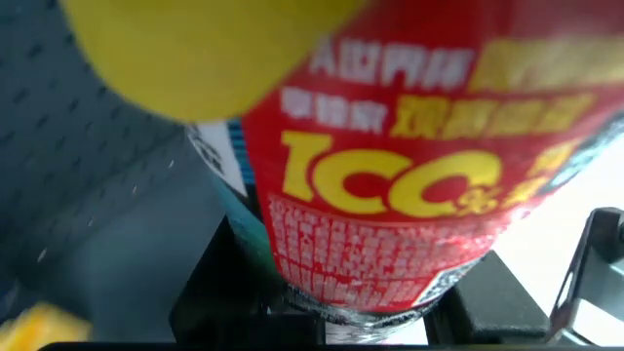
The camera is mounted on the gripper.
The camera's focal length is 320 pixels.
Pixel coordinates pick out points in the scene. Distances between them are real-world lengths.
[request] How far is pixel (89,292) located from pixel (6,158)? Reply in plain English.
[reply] Pixel (6,158) lies at a distance from pixel (89,292) of about 14.0 centimetres.
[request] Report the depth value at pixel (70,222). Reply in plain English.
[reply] The camera depth at pixel (70,222) is 30.4 centimetres.
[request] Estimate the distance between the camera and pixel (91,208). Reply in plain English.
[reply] Measured from the camera, pixel (91,208) is 31.4 centimetres away.
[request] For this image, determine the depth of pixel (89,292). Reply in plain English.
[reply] The distance between the lens and pixel (89,292) is 29.5 centimetres.
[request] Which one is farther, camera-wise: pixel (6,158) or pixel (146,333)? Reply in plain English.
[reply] Between pixel (6,158) and pixel (146,333), the one lying at greater depth is pixel (146,333).
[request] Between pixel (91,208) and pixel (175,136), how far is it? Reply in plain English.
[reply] The real-world distance between pixel (175,136) and pixel (91,208) is approximately 11.1 centimetres.
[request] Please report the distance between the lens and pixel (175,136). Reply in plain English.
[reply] The z-distance from the camera to pixel (175,136) is 35.7 centimetres.
